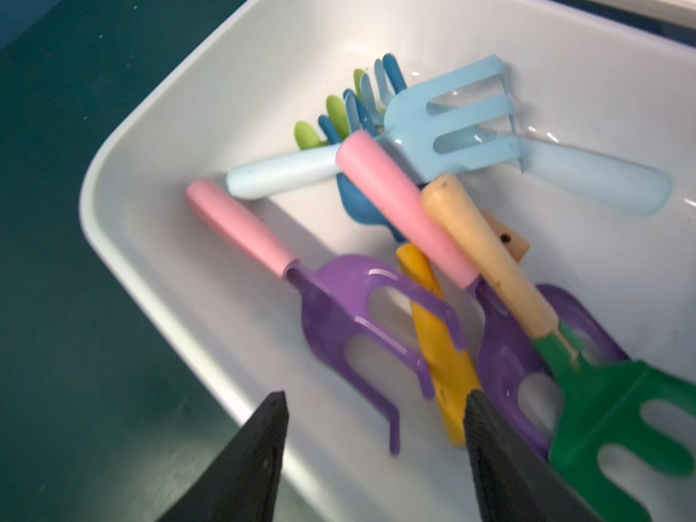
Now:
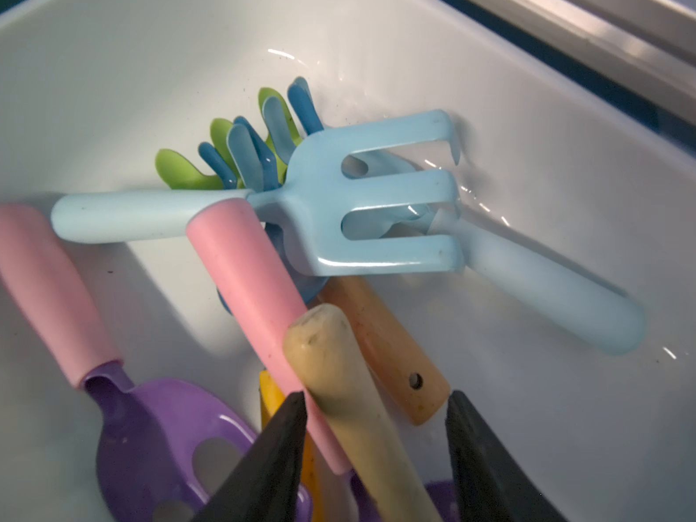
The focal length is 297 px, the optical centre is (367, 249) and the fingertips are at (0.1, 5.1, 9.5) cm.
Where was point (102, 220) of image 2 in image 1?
[263, 178]
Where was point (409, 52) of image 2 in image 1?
[456, 27]
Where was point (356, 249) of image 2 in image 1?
[447, 159]
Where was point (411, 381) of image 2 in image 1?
[502, 238]
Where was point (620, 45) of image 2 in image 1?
out of view
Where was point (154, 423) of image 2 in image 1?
[330, 293]
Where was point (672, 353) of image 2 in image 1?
out of view
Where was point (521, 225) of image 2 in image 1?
[563, 137]
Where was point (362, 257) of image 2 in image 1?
[454, 161]
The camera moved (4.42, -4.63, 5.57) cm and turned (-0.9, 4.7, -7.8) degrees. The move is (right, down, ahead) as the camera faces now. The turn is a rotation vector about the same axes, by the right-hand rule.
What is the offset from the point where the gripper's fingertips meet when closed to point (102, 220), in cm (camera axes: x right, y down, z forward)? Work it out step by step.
In image 1: (263, 178)
Lens distortion: small
Without the rotation = (263, 178) rotated by (0.9, -4.7, 7.8) degrees = (246, 155)
Shift in x = 246 - 102 = 144 px
Pixels from centre = 246 - 367 = -121 px
Depth = (focal length * move right - pixels from centre * move ahead) / shift = (297 * 4.42 - (-121) * 5.57) / 144 = (1312.74 - (-673.97)) / 144 = 1986.71 / 144 = 13.8 cm
Right of the camera ≈ -12.4 cm
Down from the camera ≈ -1.2 cm
From the fingertips = (right, down, depth) - fingertips = (-12.4, -1.2, 13.8) - (0.1, 5.1, 9.5) = (-12.5, -6.3, 4.3) cm
Would closing now pinch that exact spot? no
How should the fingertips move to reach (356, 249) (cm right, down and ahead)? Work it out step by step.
In image 1: (447, 159)
Lens distortion: small, but non-square pixels can throw off triangulation
Estimated depth ≈ 12.2 cm
Right of the camera = (x - centre x) * depth / focal length = (356 - 367) * 12.2 / 297 = -0.5 cm
Down from the camera = (y - centre y) * depth / focal length = (249 - 249) * 12.2 / 297 = 0.0 cm
From the fingertips = (right, down, depth) - fingertips = (-0.5, 0.0, 12.2) - (0.1, 5.1, 9.5) = (-0.6, -5.1, 2.7) cm
Would closing now pinch that exact spot? no
